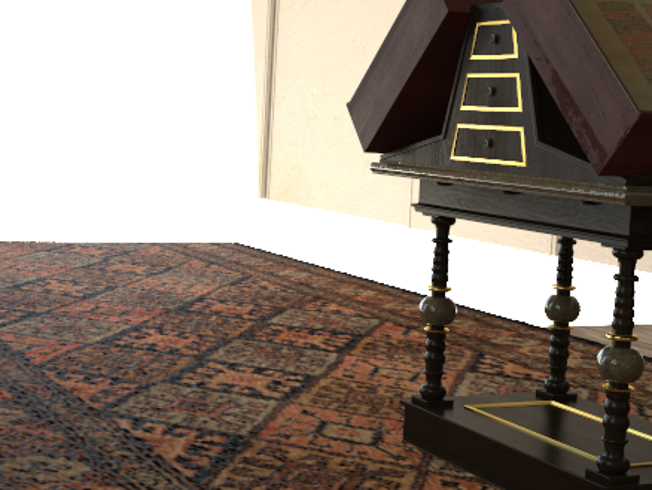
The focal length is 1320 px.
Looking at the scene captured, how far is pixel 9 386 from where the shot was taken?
6187mm

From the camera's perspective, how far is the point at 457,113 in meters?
5.01

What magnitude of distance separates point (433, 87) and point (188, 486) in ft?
5.97

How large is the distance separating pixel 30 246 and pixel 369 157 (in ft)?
23.1

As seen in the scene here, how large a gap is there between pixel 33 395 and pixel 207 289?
3950 mm

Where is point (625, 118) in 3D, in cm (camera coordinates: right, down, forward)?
(90, -38, 400)

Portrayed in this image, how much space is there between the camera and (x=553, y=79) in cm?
432

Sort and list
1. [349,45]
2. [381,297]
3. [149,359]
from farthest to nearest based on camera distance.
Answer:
[349,45]
[381,297]
[149,359]

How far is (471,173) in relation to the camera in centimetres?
487

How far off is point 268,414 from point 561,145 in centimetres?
205

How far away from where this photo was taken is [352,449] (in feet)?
17.7

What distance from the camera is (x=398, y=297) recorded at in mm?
10125

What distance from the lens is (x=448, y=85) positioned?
525 cm

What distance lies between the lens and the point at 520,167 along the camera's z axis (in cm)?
465

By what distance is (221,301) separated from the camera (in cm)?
935

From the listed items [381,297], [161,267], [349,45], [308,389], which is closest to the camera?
[308,389]

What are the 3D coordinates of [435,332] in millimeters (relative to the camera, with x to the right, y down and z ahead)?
(449, 360, 5458)

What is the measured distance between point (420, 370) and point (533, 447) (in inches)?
92.6

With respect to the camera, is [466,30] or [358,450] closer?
[466,30]

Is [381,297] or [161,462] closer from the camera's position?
[161,462]

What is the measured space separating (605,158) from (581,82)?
273 millimetres

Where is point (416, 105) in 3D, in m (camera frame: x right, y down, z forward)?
(0.36, -0.56, 5.30)

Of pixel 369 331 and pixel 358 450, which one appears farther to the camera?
pixel 369 331
